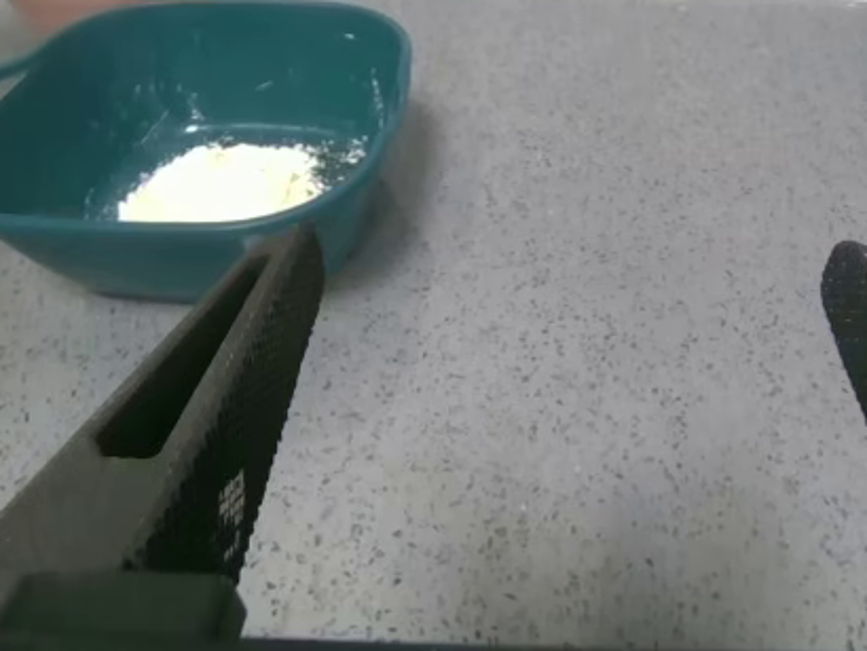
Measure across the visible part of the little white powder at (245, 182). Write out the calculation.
Physical size ~ 11.1 cm
Edges: (140, 182), (322, 182)
Size in pixels = 322 - 140 = 182 px
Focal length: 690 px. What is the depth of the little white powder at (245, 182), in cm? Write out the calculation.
Depth = focal length * physical size / size in pixels = 690 * 11.1 / 182 = 42.1 cm
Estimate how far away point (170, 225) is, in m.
0.28
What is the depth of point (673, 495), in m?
0.28
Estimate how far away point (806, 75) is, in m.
0.51
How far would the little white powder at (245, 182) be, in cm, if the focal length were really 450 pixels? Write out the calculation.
Depth = focal length * physical size / size in pixels = 450 * 11.1 / 182 = 27.4 cm
